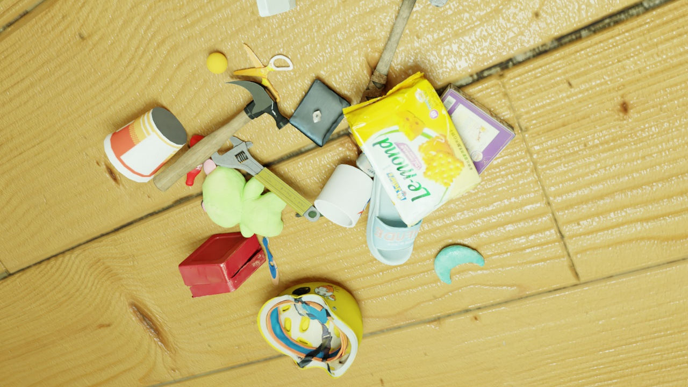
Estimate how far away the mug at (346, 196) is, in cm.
98.7
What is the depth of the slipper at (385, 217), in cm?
96.5
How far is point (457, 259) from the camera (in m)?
1.024
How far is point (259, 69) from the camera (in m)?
0.954
